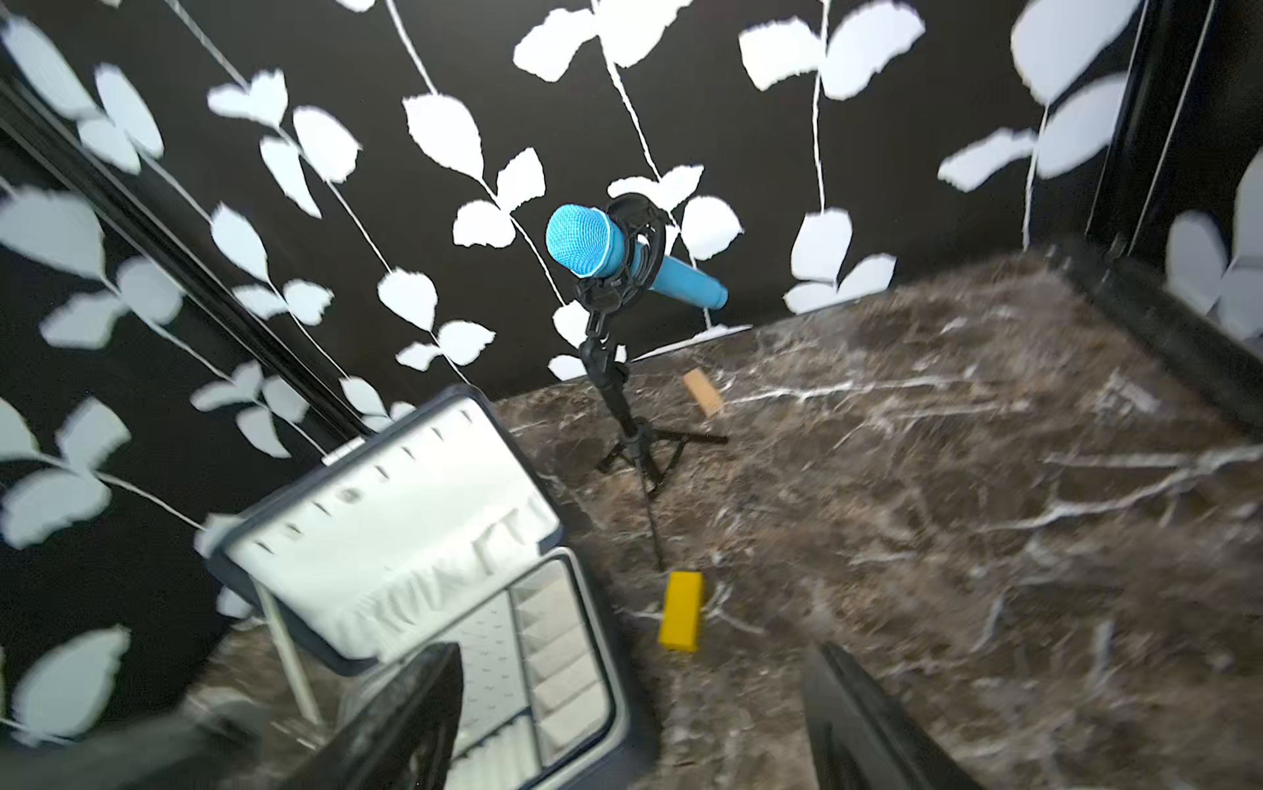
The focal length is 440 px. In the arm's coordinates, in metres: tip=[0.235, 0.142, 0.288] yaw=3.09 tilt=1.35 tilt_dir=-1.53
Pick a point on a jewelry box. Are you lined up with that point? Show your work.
Jewelry box: at (389, 526)
Spot straight below the gripper: below the picture
Offset right in the picture: about -0.261 m
Offset up in the picture: about 0.177 m
Picture right, in the arm's axes = (cos(yaw), sin(yaw)) = (cos(3.09), sin(3.09)) = (-0.999, 0.052)
Picture up, in the arm's axes = (-sin(yaw), cos(yaw)) = (-0.052, -0.999)
Move = offset right * picture right + offset up * picture up = -0.261 * (-0.999, 0.052) + 0.177 * (-0.052, -0.999) = (0.252, -0.190) m
Target = tip + move = (0.235, 0.142) + (0.252, -0.190) = (0.487, -0.048) m
Length of the move = sqrt(0.252^2 + (-0.190)^2) = 0.316 m
Lined up (within 0.02 m)? 0.316 >= 0.02, so no
